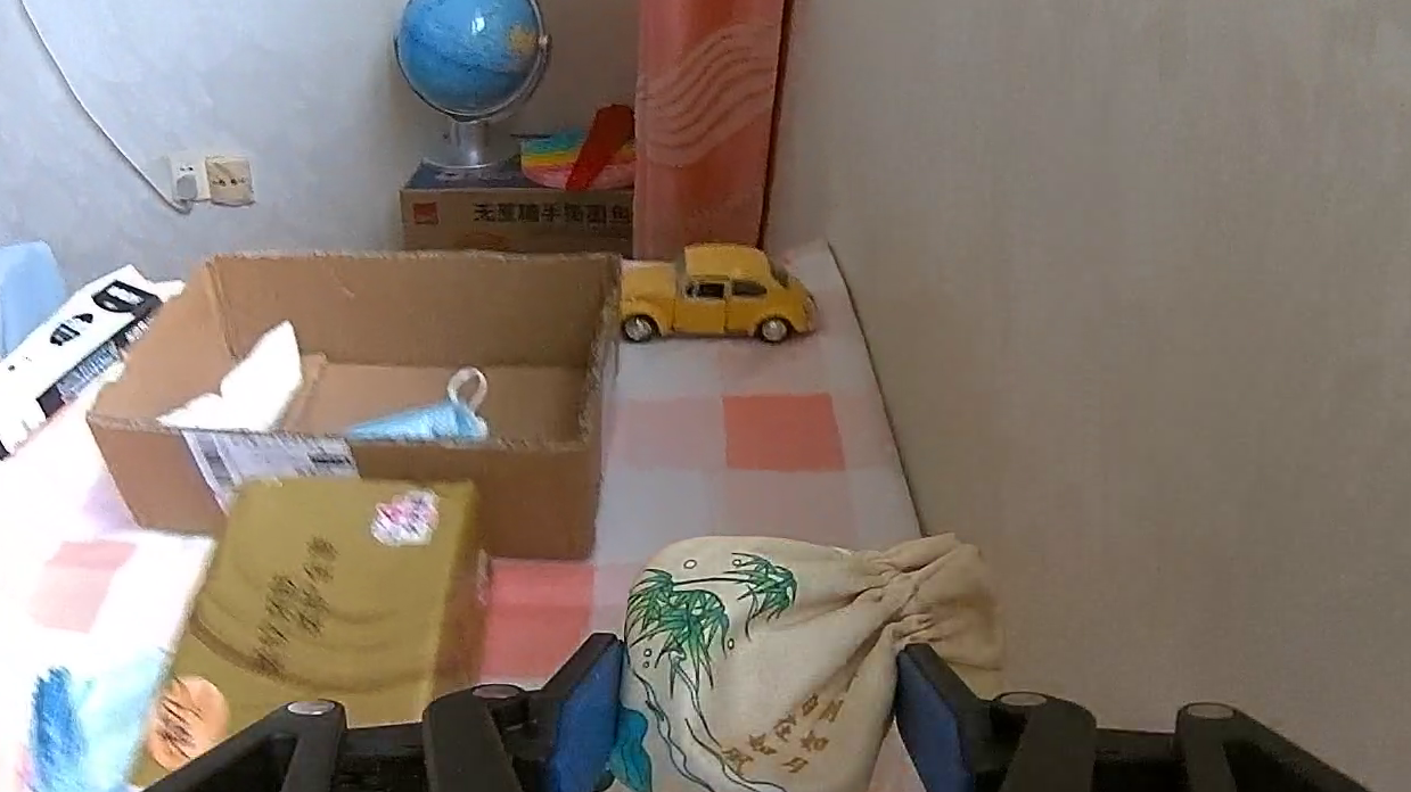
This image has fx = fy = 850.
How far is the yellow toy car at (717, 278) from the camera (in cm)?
48.6
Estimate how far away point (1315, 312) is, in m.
0.14
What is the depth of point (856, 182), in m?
0.51
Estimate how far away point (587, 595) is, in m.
0.32
